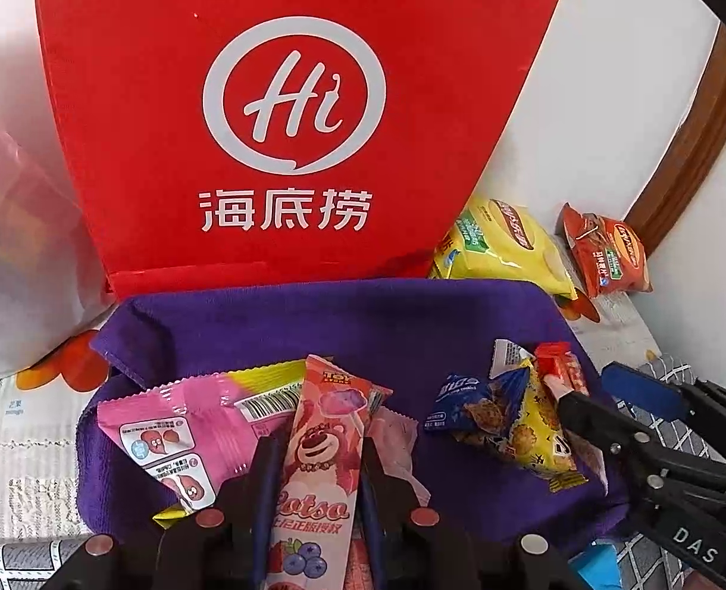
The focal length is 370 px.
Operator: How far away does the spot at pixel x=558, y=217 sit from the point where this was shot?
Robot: 44.9 centimetres
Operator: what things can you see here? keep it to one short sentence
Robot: a red bag with white writing, a purple towel, several colorful snack packets, a clear plastic bag and a black gripper.
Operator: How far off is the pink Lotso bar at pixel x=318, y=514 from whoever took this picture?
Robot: 8.4 centimetres
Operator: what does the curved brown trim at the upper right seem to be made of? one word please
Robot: wood
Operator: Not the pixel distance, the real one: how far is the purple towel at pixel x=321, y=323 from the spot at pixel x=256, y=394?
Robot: 11.0 centimetres
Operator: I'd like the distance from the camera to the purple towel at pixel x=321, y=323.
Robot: 24.3 centimetres
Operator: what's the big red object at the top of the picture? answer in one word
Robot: bag
